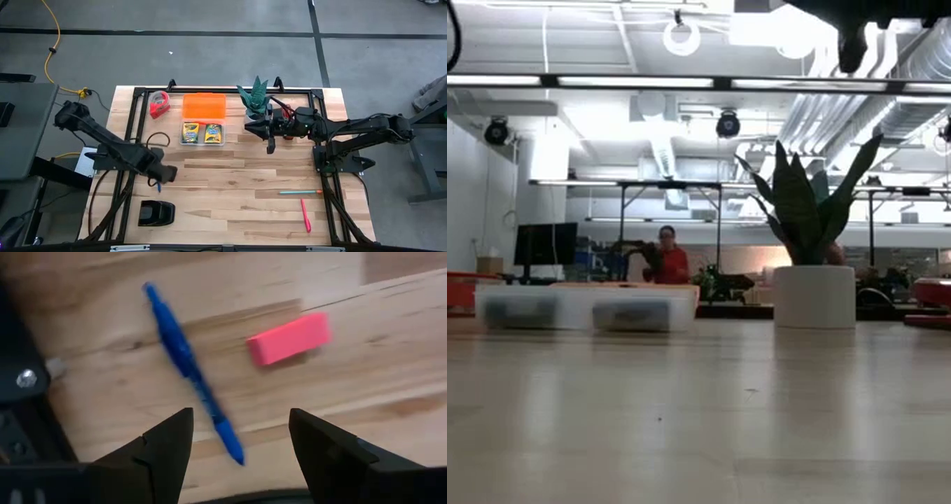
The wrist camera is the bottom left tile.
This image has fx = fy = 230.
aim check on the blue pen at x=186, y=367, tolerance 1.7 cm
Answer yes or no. No
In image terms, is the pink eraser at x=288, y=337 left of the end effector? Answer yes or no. No
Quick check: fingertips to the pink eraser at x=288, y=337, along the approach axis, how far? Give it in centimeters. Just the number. 5.9
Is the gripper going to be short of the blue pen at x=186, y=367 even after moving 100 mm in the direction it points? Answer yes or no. No
